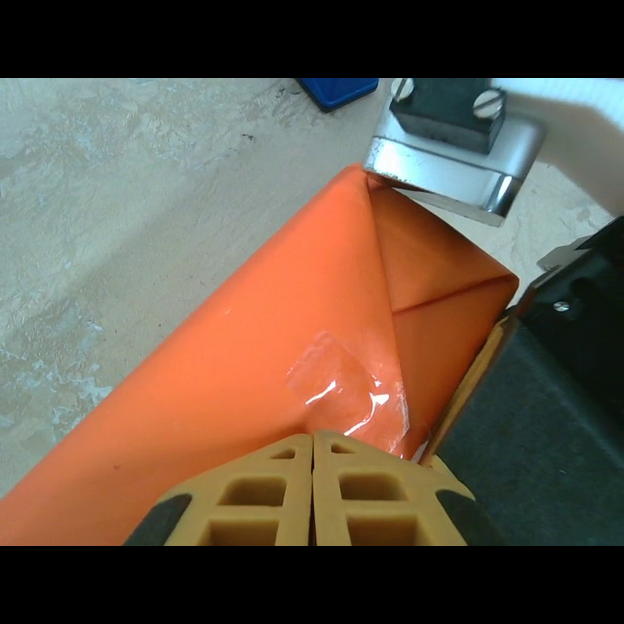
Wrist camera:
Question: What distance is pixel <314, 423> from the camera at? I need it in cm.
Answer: 9.3 cm

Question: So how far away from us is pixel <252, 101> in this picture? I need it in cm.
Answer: 31.2 cm

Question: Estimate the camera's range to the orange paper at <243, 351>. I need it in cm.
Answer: 9.4 cm

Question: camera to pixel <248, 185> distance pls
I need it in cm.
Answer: 28.8 cm

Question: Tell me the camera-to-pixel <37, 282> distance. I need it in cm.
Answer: 24.1 cm

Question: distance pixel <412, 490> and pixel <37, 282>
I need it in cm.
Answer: 26.5 cm

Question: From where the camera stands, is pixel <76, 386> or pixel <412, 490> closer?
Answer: pixel <412, 490>

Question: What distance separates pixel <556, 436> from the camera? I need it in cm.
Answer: 7.7 cm

